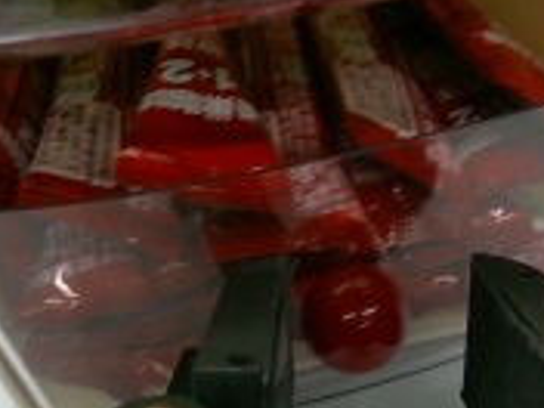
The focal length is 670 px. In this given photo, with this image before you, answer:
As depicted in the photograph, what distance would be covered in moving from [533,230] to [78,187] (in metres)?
0.076

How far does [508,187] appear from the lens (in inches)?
3.97

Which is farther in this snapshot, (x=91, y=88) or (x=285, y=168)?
(x=91, y=88)

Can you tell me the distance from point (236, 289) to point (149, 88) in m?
0.039

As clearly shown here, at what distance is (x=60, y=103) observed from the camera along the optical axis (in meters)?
0.133

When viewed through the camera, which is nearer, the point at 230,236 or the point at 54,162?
the point at 230,236

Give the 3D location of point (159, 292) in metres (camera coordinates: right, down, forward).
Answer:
(-0.016, 0.013, 0.098)

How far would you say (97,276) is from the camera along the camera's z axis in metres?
0.115

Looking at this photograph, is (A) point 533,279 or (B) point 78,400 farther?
(B) point 78,400

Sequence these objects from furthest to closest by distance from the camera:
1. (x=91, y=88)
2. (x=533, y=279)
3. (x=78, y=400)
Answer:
(x=91, y=88), (x=78, y=400), (x=533, y=279)

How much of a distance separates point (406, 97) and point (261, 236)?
0.029 m

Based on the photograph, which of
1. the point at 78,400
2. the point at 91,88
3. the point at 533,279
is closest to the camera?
the point at 533,279

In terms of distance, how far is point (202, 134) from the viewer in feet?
0.359

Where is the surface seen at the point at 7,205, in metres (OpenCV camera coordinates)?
(-0.041, 0.000, 0.109)

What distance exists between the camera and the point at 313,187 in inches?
3.97

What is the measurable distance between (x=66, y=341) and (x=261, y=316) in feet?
0.171

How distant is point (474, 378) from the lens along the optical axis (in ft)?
0.307

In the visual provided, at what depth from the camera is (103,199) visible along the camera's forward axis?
4.31 inches

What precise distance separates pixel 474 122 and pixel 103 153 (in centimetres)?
6.3

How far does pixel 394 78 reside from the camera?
10.0cm

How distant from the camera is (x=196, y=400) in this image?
73 mm

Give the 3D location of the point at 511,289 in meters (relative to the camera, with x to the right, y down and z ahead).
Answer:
(0.033, 0.012, 0.088)
